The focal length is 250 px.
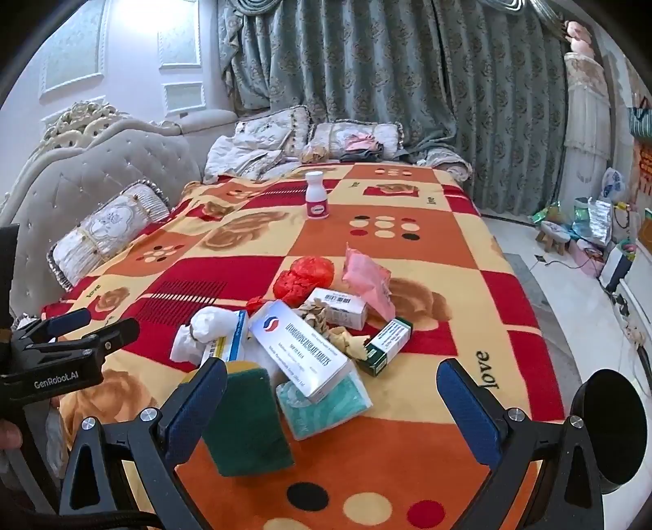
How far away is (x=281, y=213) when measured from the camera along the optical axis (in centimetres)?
59.9

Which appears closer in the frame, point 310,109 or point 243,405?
point 243,405

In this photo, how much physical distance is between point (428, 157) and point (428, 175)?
0.659 meters

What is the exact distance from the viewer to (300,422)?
0.628ft

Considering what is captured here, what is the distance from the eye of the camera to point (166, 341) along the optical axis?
30.0 cm

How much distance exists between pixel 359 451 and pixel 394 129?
5.777 ft

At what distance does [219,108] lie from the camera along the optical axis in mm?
1656

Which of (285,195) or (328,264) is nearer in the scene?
(328,264)

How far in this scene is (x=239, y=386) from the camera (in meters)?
0.152

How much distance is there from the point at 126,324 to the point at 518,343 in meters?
0.407

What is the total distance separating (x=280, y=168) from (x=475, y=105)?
1.606 meters

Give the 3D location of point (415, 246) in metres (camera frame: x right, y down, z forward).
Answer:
(0.158, -0.079, 0.435)

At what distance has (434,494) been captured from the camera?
0.143 m

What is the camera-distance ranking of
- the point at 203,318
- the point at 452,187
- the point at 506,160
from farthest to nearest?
the point at 506,160, the point at 452,187, the point at 203,318

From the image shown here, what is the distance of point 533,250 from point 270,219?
5.629ft

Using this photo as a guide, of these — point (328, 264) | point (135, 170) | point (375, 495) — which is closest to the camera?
point (375, 495)

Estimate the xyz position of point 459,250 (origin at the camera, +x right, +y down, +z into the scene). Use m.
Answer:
(0.242, -0.072, 0.416)

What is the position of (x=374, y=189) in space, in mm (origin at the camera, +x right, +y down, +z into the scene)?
(140, -303, 706)

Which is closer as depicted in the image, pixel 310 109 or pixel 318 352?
pixel 318 352

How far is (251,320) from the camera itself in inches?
10.21

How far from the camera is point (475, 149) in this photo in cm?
153.1

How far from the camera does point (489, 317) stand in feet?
0.944

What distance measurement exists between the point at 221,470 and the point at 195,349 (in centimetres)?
12.5
